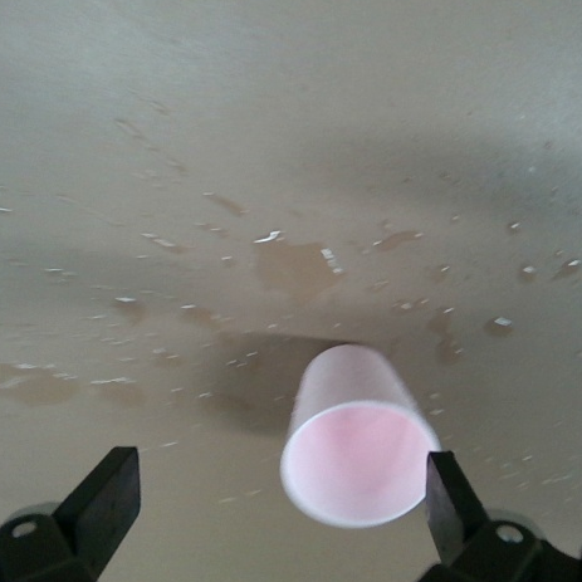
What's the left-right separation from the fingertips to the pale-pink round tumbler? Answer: right 3 centimeters
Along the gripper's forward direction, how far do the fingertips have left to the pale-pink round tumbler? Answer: 7 centimeters
